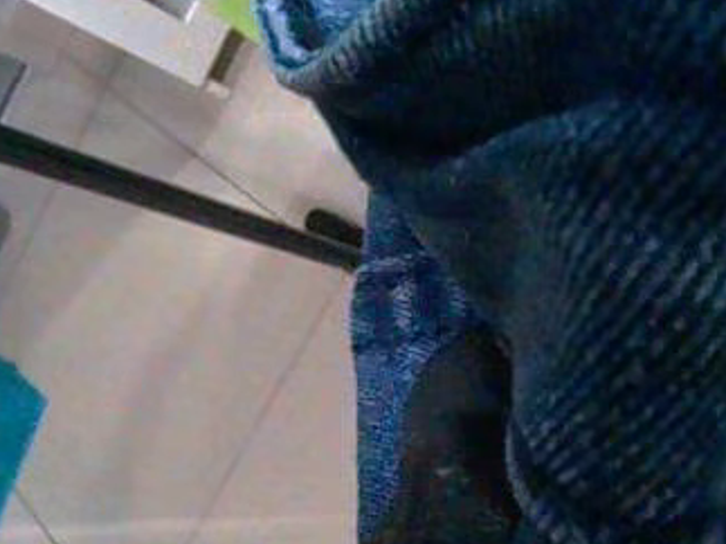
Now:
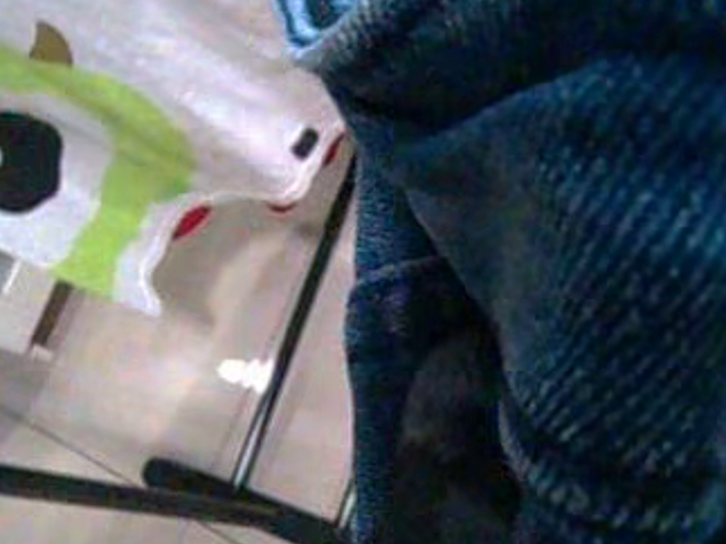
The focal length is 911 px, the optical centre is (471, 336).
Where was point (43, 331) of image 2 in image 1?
[220, 68]
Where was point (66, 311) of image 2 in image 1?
[241, 52]
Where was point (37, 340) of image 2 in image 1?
[213, 76]
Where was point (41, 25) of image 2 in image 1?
out of view
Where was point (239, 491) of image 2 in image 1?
hidden
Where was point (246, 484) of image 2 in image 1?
hidden
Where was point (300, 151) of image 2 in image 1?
out of view
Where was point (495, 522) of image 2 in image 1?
on the gripper
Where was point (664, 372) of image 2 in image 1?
on the gripper
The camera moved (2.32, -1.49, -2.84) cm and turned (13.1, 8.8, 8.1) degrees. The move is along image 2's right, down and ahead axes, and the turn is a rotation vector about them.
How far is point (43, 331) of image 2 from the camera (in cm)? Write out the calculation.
Match in image 1: (220, 68)
Lens distortion: small
With the camera's turn undone = (220, 68) rotated by (-13.1, -8.8, -8.1) degrees = (52, 323)
Shift in x = 52 − 43 = 9 px, too small to triangulate
Estimated depth ≈ 114.8 cm
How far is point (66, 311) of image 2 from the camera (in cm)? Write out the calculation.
Match in image 1: (241, 52)
Lens distortion: small
With the camera's turn undone = (241, 52) rotated by (-13.1, -8.8, -8.1) degrees = (73, 305)
Shift in x = 73 − 66 = 7 px, too small to triangulate
Estimated depth ≈ 116.1 cm
